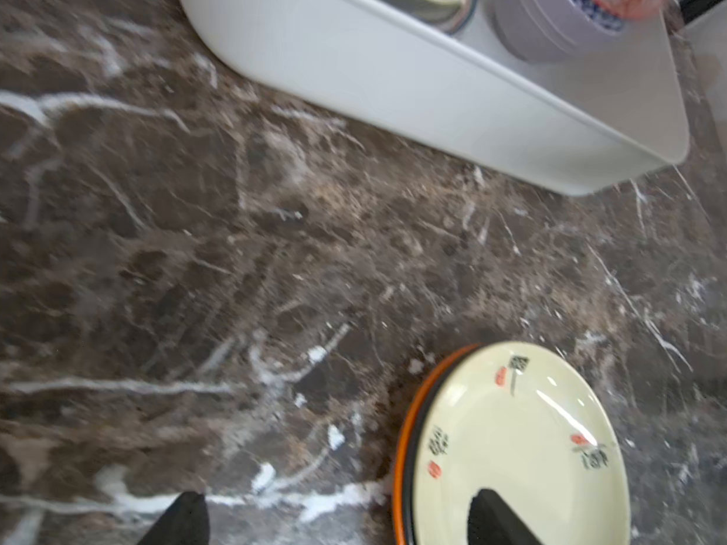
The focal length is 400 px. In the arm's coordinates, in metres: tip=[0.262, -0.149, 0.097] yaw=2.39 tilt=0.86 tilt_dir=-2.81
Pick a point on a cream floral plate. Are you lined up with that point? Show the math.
Cream floral plate: pixel (517, 433)
Where the gripper would land if lowered vertically: (230, 469)
Error right in the image ≈ 0.169 m
Error up in the image ≈ 0.008 m
Image right, in the arm's axes = (cos(yaw), sin(yaw)) = (cos(2.39), sin(2.39)) = (-0.731, 0.683)
Image up, in the arm's axes = (-sin(yaw), cos(yaw)) = (-0.683, -0.731)
Move = error right × image right + error up × image up = 0.169 × (-0.731, 0.683) + 0.008 × (-0.683, -0.731) = (-0.129, 0.110) m
Target = tip + move = (0.262, -0.149) + (-0.129, 0.110) = (0.133, -0.039) m
Distance to move = √((-0.129)² + 0.110²) = 0.170 m
Lined up (within 0.02 m)? 0.170 ≥ 0.02, so no
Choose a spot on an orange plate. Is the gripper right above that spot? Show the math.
Orange plate: pixel (447, 362)
Where the gripper would land if lowered vertically: (230, 469)
Error right in the image ≈ 0.110 m
Error up in the image ≈ 0.045 m
Image right, in the arm's axes = (cos(yaw), sin(yaw)) = (cos(2.39), sin(2.39)) = (-0.731, 0.683)
Image up, in the arm's axes = (-sin(yaw), cos(yaw)) = (-0.683, -0.731)
Move = error right × image right + error up × image up = 0.110 × (-0.731, 0.683) + 0.045 × (-0.683, -0.731) = (-0.111, 0.042) m
Target = tip + move = (0.262, -0.149) + (-0.111, 0.042) = (0.151, -0.107) m
Distance to move = √((-0.111)² + 0.042²) = 0.119 m
Lined up (within 0.02 m)? 0.119 ≥ 0.02, so no
